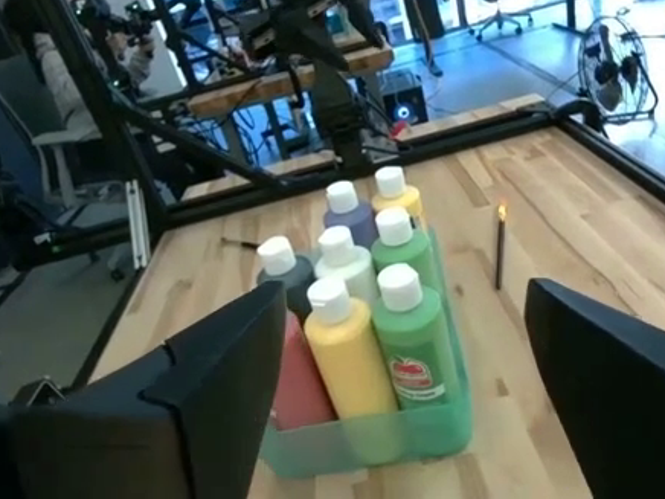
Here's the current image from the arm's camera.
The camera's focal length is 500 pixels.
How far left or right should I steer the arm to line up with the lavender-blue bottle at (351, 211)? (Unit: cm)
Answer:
Left by 3.1 cm
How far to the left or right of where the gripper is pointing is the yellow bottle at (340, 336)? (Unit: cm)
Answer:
Left by 3.2 cm
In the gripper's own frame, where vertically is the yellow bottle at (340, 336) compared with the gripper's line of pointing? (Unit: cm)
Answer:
Down by 13.7 cm
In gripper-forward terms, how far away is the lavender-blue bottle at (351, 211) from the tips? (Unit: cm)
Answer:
35.3 cm
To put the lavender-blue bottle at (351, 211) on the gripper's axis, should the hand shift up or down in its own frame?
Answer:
Down
